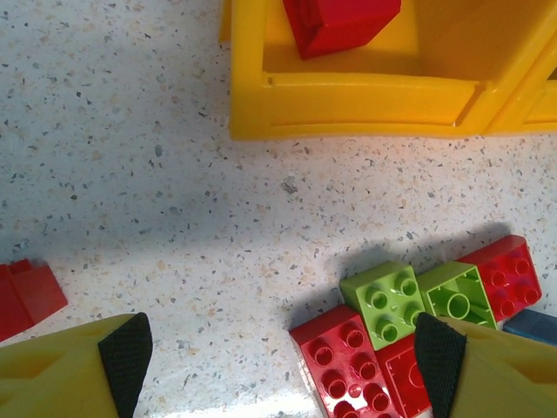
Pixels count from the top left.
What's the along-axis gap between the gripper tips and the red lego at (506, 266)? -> Approximately 3.1 in.
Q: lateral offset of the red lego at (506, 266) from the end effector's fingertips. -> Just about 4.6 in right.
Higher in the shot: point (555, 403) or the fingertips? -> In the shot, the fingertips appear higher than point (555, 403).
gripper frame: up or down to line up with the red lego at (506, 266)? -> In the gripper's own frame, pointing straight at the red lego at (506, 266) requires the gripper to move down.
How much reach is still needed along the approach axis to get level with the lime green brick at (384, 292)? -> About 2.1 in.
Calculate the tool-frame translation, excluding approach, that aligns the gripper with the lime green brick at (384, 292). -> The sideways and vertical offset from the gripper's axis to the lime green brick at (384, 292) is 1.8 in right and 1.2 in down.
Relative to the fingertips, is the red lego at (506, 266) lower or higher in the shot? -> The red lego at (506, 266) is higher in the shot.
